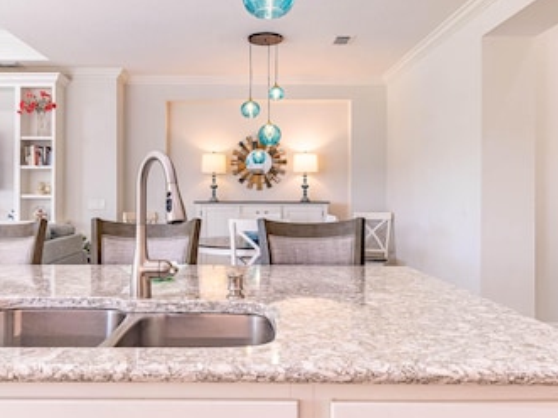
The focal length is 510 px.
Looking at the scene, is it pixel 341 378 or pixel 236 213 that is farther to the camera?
pixel 236 213

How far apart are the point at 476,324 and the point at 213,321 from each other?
63 centimetres

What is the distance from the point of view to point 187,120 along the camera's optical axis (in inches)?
254

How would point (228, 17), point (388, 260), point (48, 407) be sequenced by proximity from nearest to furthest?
point (48, 407)
point (228, 17)
point (388, 260)

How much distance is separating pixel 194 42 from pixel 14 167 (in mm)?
2794

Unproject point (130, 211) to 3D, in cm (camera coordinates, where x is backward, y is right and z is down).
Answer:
(-623, -187, 3)

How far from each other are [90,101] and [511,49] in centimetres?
436

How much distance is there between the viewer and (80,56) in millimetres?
5148

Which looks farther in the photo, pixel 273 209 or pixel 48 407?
pixel 273 209

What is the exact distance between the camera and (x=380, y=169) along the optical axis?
6526 mm

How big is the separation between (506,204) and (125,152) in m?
4.31

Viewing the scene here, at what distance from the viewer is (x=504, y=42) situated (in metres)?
3.82

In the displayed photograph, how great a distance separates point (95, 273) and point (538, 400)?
140 cm

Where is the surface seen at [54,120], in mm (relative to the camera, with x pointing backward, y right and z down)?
(-5485, -2521, -993)

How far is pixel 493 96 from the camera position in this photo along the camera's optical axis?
3.81 m

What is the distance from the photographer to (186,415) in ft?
2.84

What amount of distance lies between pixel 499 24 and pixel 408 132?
6.78ft

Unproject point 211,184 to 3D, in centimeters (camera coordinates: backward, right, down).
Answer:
(-647, -88, -32)

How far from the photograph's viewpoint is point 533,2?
316 cm

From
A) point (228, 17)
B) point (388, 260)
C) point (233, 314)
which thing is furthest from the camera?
point (388, 260)

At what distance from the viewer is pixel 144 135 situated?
6.23m

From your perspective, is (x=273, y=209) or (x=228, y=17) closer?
(x=228, y=17)

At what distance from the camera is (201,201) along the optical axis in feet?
20.7
